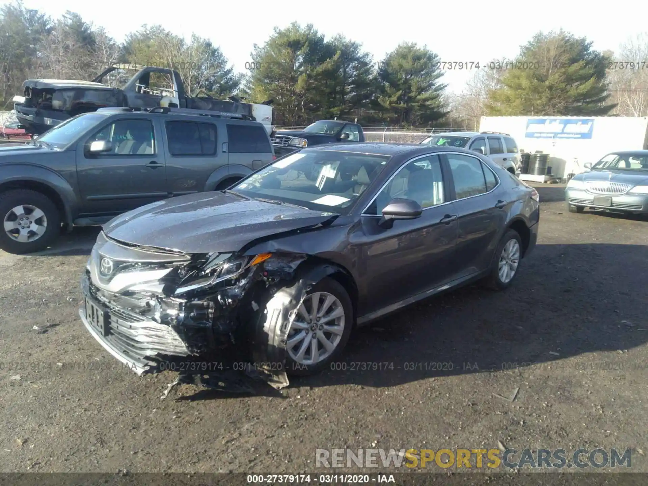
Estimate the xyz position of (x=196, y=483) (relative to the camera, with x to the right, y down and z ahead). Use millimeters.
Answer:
(-656, 1240, 2713)

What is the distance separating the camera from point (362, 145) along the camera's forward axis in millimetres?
5242

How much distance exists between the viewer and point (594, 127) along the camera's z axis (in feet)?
68.2

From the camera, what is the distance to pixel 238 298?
3371 millimetres

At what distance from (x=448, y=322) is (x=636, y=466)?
2.18 metres

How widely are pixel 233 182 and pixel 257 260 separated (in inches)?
210

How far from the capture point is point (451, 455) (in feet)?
9.93

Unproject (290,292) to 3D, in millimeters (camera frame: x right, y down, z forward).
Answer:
(-224, 330, 3535)

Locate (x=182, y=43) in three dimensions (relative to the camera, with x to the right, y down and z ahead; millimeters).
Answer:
(-8985, -12690, 33344)

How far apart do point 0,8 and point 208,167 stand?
48468 mm

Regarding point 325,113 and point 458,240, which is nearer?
point 458,240

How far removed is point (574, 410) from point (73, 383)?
343 cm

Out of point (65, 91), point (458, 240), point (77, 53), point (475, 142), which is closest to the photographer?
point (458, 240)

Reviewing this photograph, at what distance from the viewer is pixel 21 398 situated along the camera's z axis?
3441 millimetres

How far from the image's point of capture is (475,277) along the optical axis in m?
5.44

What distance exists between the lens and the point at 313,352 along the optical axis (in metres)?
3.75

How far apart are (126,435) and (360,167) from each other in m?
2.82

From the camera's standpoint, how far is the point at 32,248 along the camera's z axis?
682 centimetres

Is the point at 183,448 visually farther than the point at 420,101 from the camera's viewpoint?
No

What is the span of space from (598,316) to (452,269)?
1.66 m

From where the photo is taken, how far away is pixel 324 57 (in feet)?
130

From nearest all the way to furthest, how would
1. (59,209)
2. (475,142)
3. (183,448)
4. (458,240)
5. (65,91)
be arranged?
(183,448), (458,240), (59,209), (65,91), (475,142)

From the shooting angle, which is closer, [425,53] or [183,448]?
[183,448]
